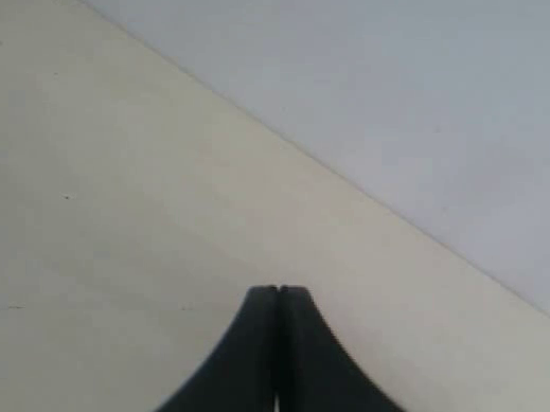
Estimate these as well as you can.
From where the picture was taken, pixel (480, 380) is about 514 mm away.
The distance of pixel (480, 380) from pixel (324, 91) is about 355 mm.
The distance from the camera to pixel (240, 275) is 429 mm.
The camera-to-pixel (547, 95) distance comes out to 565 mm.
